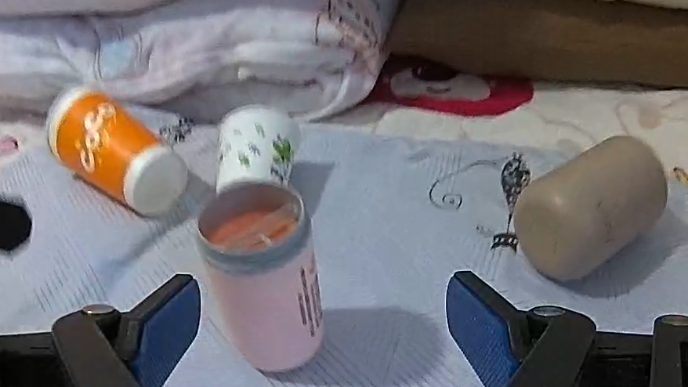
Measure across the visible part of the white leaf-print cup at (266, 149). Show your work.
Physical size ≈ 6.4 cm
Edges: (218, 147), (296, 151)
Size in the image = sqrt((296 - 218)^2 + (151 - 147)^2) = 78 px
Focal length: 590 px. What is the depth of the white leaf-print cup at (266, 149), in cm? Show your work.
Depth = focal length * physical size / size in the image = 590 * 6.4 / 78 = 48.4 cm
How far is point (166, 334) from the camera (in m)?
0.11
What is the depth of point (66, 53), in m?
0.62
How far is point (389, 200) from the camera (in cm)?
48.1
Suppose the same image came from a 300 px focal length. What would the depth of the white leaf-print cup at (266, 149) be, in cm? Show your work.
Depth = focal length * physical size / size in the image = 300 * 6.4 / 78 = 24.6 cm
